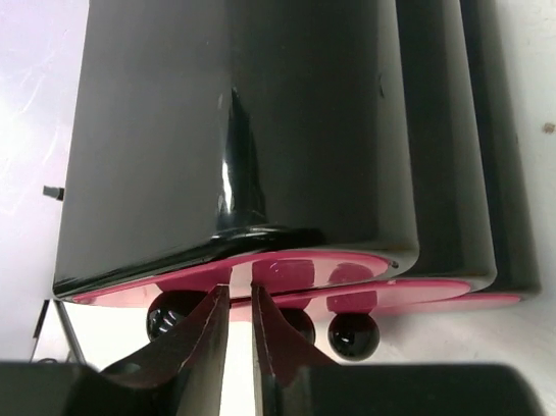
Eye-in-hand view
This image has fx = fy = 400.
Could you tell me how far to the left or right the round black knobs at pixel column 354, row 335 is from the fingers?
6.0 centimeters right
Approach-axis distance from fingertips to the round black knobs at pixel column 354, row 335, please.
2.3 centimeters
